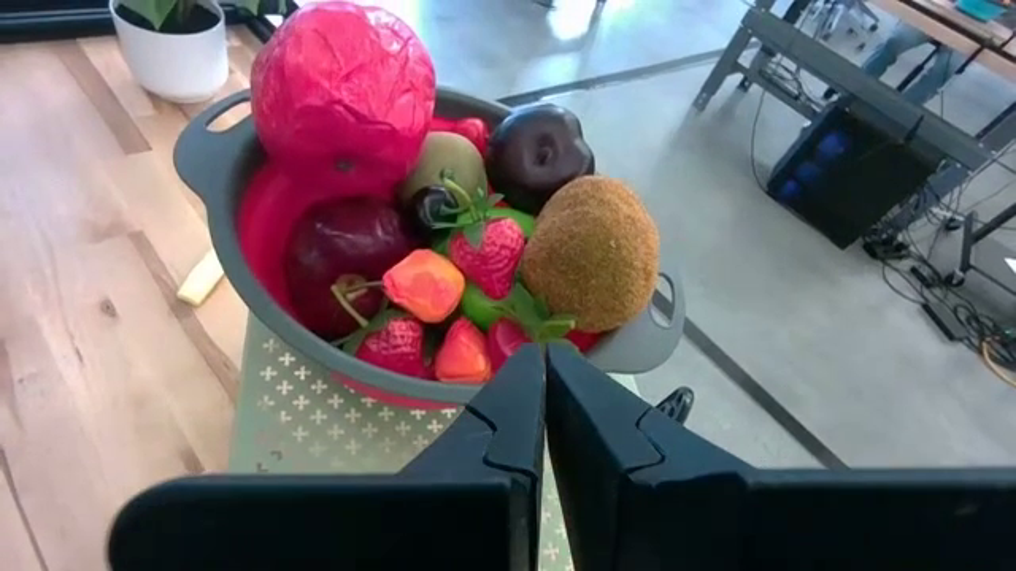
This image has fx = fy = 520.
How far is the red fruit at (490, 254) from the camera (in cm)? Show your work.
Actual size ≈ 3.1 cm
Edges: (468, 277), (520, 226)
Size in the image = sqrt((520 - 468)^2 + (277 - 226)^2) = 73 px
Depth = focal length * actual size / size in the image = 520 * 3.1 / 73 = 22.1 cm
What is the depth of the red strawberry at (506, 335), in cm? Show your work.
Actual size ≈ 1.7 cm
Edges: (489, 352), (519, 325)
Size in the image = sqrt((519 - 489)^2 + (352 - 325)^2) = 40 px
Depth = focal length * actual size / size in the image = 520 * 1.7 / 40 = 22.1 cm
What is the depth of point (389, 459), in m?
0.243
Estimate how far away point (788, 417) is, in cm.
167.0
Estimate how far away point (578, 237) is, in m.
0.205
